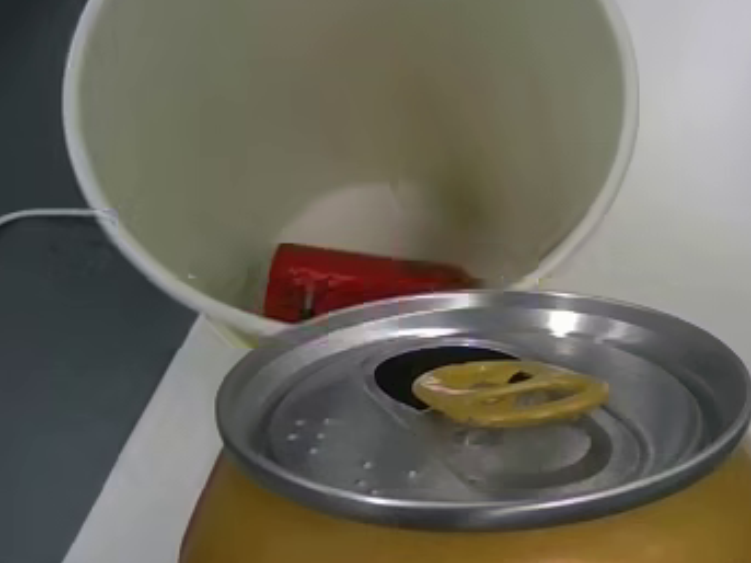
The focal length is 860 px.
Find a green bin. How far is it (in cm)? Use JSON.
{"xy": [559, 1], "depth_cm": 35.1}
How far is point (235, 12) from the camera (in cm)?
38.1
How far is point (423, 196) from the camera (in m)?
0.52
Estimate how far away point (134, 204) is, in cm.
32.8
